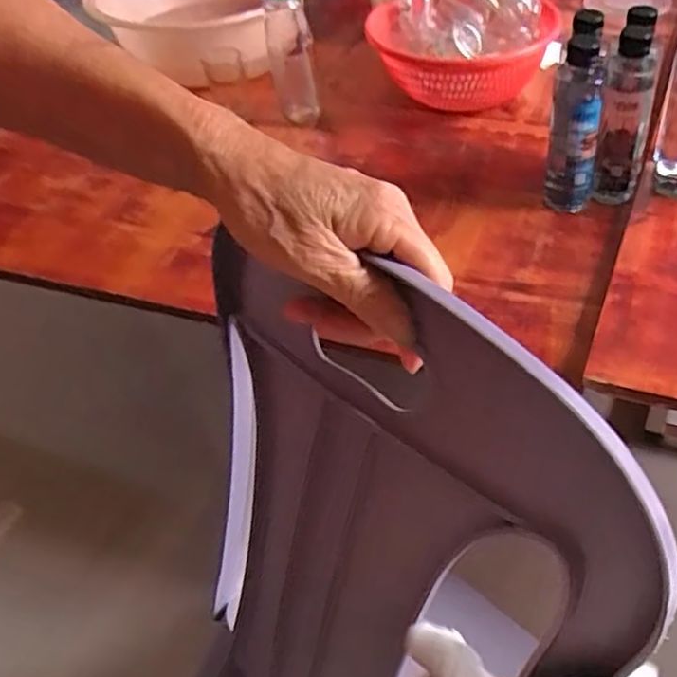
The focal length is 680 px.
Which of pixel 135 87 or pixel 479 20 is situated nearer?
pixel 135 87

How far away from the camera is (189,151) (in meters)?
0.314

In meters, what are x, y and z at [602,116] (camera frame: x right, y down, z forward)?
(0.288, -0.238, 0.735)

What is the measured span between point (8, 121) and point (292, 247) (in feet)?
0.486

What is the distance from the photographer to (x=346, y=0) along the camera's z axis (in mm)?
1407

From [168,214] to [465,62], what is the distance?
40.9cm

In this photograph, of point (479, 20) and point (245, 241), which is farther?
point (479, 20)

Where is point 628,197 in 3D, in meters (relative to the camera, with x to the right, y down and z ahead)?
(0.346, -0.167, 0.792)

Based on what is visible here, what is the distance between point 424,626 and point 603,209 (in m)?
0.588

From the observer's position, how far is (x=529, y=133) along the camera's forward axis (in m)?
0.934

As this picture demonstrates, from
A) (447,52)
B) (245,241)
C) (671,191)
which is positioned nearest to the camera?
(245,241)

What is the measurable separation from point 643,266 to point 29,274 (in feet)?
2.158

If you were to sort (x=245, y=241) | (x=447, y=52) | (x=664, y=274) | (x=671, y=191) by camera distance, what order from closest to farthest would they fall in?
(x=245, y=241)
(x=664, y=274)
(x=671, y=191)
(x=447, y=52)

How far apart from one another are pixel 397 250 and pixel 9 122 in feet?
0.618

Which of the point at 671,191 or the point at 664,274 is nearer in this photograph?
the point at 664,274

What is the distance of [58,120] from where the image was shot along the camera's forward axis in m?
0.336

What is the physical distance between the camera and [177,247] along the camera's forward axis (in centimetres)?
83.4

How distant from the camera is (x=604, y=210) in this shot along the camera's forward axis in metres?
0.778

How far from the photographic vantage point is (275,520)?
0.462 m

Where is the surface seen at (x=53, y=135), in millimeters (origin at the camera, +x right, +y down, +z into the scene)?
(-123, -88, 347)

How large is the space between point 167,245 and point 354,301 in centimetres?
57.9

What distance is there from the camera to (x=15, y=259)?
0.849 metres

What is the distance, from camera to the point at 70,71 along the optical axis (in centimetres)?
32.0
